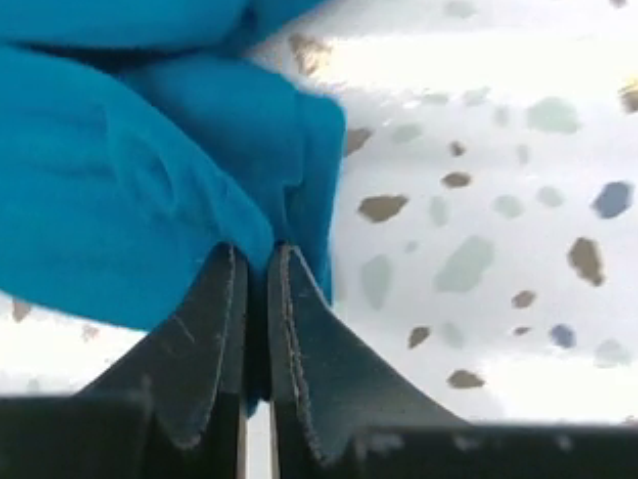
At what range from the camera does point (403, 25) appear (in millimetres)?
322

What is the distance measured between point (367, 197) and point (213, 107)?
79mm

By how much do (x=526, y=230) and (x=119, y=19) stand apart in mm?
176

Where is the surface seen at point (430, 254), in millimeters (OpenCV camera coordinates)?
(44, 6, 329)

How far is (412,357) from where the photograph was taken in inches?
13.09

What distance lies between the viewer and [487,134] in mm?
323

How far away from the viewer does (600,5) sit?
315 millimetres

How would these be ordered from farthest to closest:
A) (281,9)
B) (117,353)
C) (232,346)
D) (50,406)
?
(117,353)
(281,9)
(232,346)
(50,406)

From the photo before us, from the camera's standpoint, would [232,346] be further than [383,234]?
No

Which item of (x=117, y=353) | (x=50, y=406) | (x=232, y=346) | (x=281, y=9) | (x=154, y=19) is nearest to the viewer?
(x=50, y=406)

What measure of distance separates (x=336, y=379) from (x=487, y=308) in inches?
9.83

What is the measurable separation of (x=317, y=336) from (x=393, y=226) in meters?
0.231

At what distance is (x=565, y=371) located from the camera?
1.075ft

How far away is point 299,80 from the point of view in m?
0.327

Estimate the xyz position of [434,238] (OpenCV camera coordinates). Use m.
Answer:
(0.046, -0.001, 0.328)

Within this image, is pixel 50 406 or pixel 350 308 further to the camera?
pixel 350 308

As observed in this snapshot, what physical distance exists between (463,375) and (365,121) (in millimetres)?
109

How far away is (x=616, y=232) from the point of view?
321 mm

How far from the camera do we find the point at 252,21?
31.0cm

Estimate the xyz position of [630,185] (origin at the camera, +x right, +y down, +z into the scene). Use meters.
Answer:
(0.121, -0.022, 0.319)

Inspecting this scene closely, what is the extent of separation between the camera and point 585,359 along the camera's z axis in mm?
327

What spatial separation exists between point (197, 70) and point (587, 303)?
0.176 meters

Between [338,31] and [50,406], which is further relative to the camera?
[338,31]
